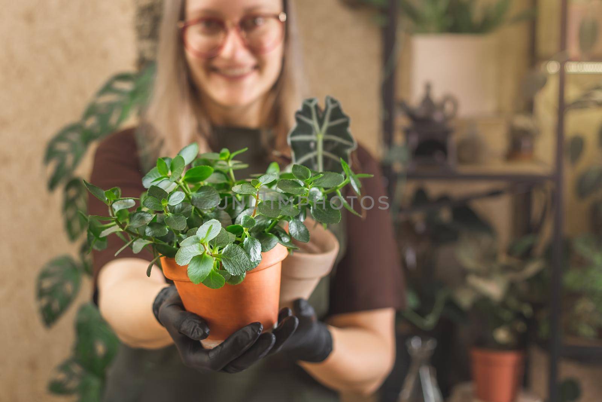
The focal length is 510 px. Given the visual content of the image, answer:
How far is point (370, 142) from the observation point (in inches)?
67.1

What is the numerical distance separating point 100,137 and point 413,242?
941 millimetres

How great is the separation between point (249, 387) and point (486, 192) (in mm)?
933

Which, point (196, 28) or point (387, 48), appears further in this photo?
point (387, 48)

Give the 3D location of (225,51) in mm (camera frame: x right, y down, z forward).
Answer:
(-127, -250, 845)

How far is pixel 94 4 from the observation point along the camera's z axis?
1.61m

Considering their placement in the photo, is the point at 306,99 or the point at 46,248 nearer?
the point at 306,99

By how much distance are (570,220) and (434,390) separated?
2.51 feet

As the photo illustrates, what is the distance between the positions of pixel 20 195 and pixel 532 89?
162cm

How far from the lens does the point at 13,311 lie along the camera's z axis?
1.68m

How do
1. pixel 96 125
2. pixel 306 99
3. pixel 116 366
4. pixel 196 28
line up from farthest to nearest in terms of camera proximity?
pixel 96 125, pixel 116 366, pixel 196 28, pixel 306 99

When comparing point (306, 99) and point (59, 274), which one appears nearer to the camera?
point (306, 99)

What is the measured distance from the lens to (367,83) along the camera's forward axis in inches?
66.0

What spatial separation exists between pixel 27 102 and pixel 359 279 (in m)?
1.27

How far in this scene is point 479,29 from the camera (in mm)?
1542

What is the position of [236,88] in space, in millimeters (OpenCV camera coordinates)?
(-114, -199, 895)

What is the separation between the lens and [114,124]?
4.45 ft

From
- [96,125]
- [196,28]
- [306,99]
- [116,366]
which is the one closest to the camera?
[306,99]

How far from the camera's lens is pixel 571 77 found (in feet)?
5.44

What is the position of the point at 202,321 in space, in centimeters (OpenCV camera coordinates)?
(-10, 12, 49)

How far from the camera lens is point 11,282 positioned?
5.48 ft

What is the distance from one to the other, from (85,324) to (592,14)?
1.63 m

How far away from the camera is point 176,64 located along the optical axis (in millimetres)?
972
